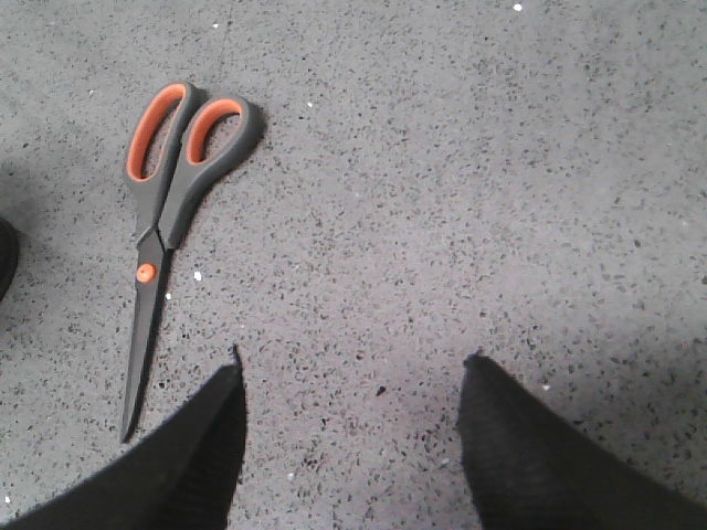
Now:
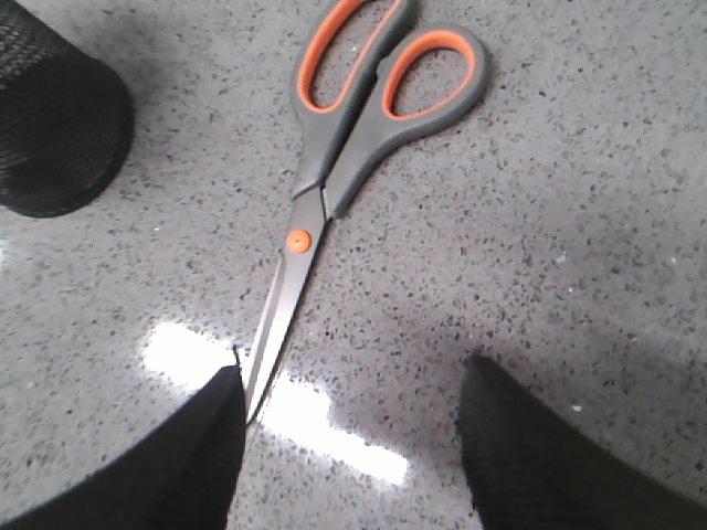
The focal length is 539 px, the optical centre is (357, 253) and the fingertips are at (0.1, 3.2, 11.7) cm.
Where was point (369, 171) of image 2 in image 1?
[192, 208]
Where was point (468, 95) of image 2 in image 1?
[244, 132]
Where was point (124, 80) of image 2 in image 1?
[9, 220]
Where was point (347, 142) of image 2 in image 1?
[168, 193]
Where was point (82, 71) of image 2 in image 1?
out of view
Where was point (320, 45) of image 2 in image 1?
[141, 142]
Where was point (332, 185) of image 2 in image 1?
[163, 225]
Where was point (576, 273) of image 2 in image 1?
[354, 218]
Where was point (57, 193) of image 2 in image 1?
out of view
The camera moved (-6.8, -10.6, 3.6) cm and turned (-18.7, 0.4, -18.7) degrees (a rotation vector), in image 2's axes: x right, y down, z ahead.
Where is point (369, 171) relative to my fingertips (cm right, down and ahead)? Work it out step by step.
In image 1: (192, 208)
Lens distortion: small
Corrected for the turn = (192, 208) rotated by (18.7, -0.4, 18.7) degrees = (227, -37)
Parallax in y = -37 - 171 = -208 px
Pixels from centre = -37 - 253 = -290 px
Depth = (focal length * move down - pixels from centre * move ahead) / parallax = (539 * (-10.6) - (-290) * 3.6) / (-208) = (-5713.4 - (-1044)) / (-208) = -4669.4 / (-208) = 22.4 cm
Right of the camera = (x - centre x) * depth / focal length = (369 - 357) * 22.4 / 539 = 0.5 cm
Down from the camera = (y - centre y) * depth / focal length = (171 - 253) * 22.4 / 539 = -3.4 cm
From the fingertips = (right, down, depth) - fingertips = (0.5, -3.4, 22.4) - (0.1, 3.2, 11.7) = (0.4, -6.6, 10.7) cm
Would closing now pinch that exact spot? no
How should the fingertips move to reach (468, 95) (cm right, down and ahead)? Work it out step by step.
In image 1: (244, 132)
Lens distortion: small
Corrected for the turn = (244, 132) rotated by (18.7, -0.4, 18.7) degrees = (306, -110)
Parallax in y = -110 - 95 = -205 px
Pixels from centre = -110 - 253 = -363 px
Depth = (focal length * move down - pixels from centre * move ahead) / parallax = (539 * (-10.6) - (-363) * 3.6) / (-205) = (-5713.4 - (-1306.8)) / (-205) = -4406.6 / (-205) = 21.5 cm
Right of the camera = (x - centre x) * depth / focal length = (468 - 357) * 21.5 / 539 = 4.4 cm
Down from the camera = (y - centre y) * depth / focal length = (95 - 253) * 21.5 / 539 = -6.3 cm
From the fingertips = (right, down, depth) - fingertips = (4.4, -6.3, 21.5) - (0.1, 3.2, 11.7) = (4.3, -9.5, 9.8) cm
Would closing now pinch that exact spot? no
